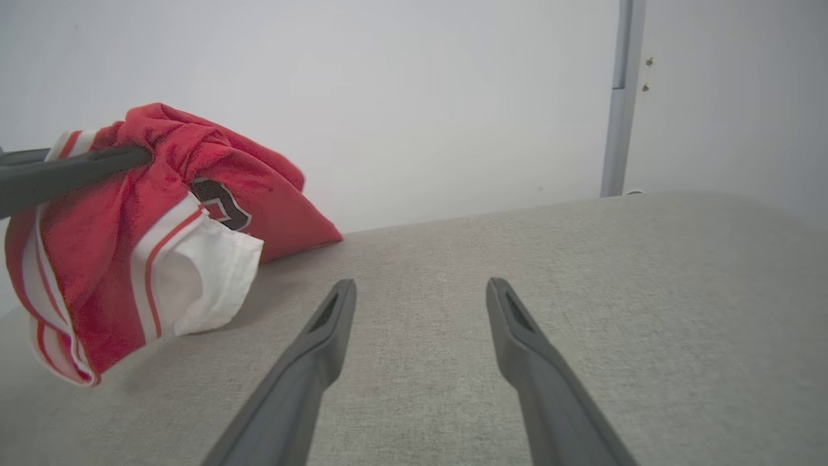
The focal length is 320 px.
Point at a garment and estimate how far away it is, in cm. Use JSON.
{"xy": [129, 213], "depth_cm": 21.5}
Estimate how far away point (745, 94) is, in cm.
52.0
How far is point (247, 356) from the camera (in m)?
0.252
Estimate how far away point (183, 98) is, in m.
0.516
